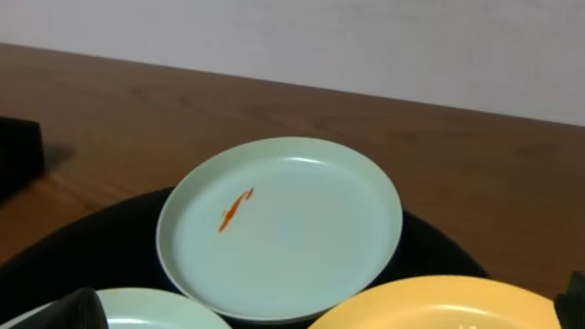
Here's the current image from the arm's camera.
depth from camera for the point at (199, 30)
Give it in mm. Tell me briefly. 706 mm.
depth from camera for the point at (33, 98)
Give it in mm. Tell me briefly. 660 mm.
depth from camera for the point at (268, 165)
Give it in mm. Tell me briefly. 416 mm.
depth from camera for the point at (39, 316)
Give it in mm. Tell me briefly. 82 mm.
depth from camera for the point at (458, 318)
Give it in mm. Tell me briefly. 277 mm.
